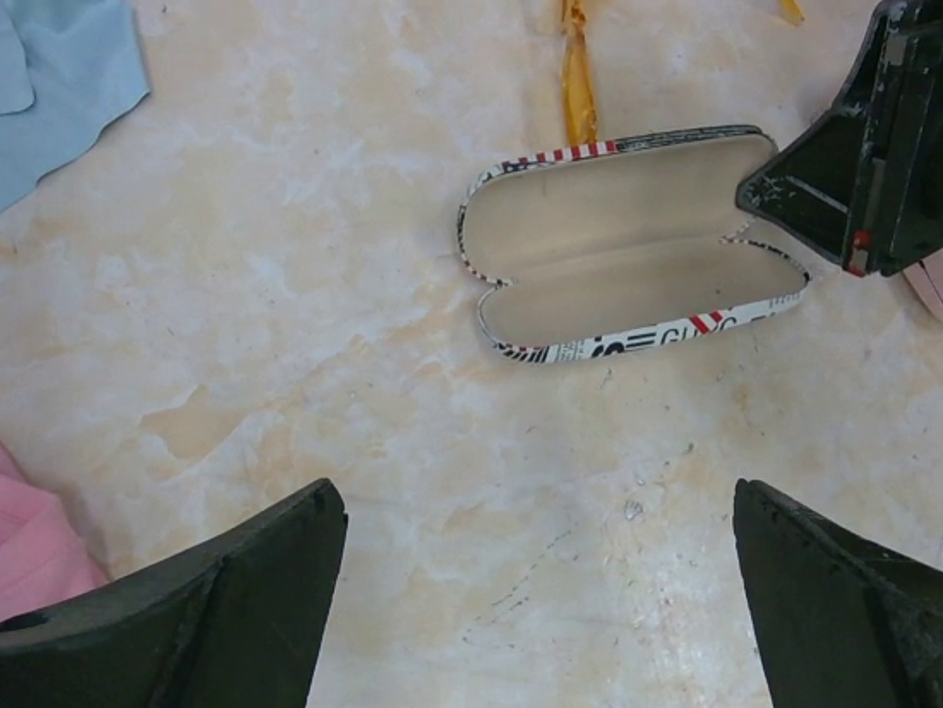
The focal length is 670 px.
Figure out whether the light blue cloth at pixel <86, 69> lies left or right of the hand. left
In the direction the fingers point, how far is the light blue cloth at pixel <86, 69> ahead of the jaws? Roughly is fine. 24cm
